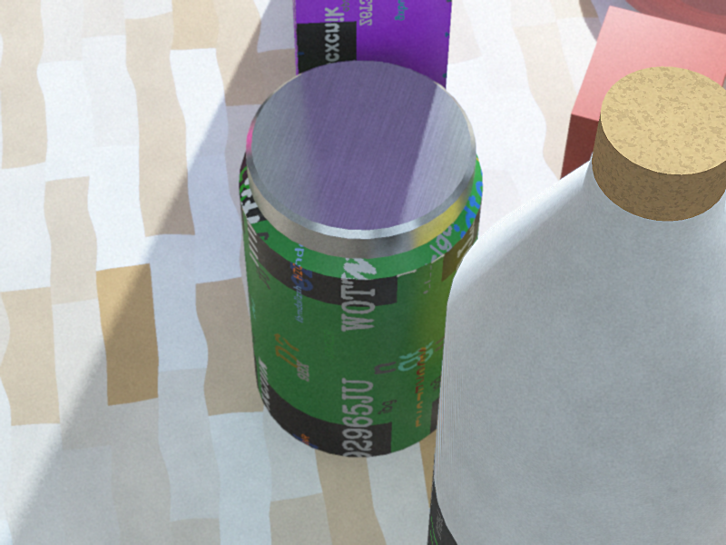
### How much distance lies between the spot at pixel x=571, y=126 and the jar at x=356, y=251, point to point (millimeters)? A rough figure will do.
Roughly 178 mm.

### Work out how far the spot at pixel x=571, y=126 is from the camera's viewpoint. [millimeters] A rough figure will do.
Roughly 688 mm.

### The spot at pixel x=257, y=220 and the spot at pixel x=403, y=74: distance (millimeters)? A rough figure will do.
Roughly 73 mm.

### How far from the camera would you say the jar at x=356, y=251 is (millimeters)? A rough figure will do.
Roughly 544 mm.

### Looking at this photo, what's the depth of the spot at pixel x=403, y=74 (millimeters)? A rough figure will do.
Roughly 577 mm.

